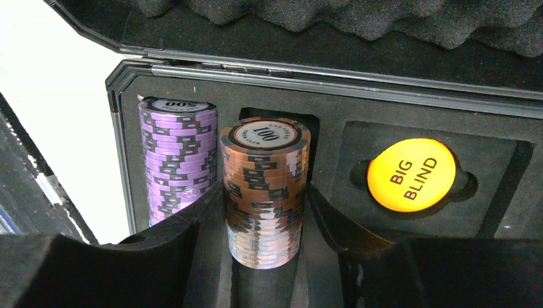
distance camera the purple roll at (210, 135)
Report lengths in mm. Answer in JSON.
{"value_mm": 139}

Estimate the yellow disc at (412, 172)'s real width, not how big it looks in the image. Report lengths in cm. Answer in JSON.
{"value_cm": 4.8}

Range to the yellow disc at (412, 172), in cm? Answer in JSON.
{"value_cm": 15.7}

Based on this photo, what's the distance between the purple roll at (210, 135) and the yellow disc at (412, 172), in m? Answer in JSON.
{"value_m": 0.114}

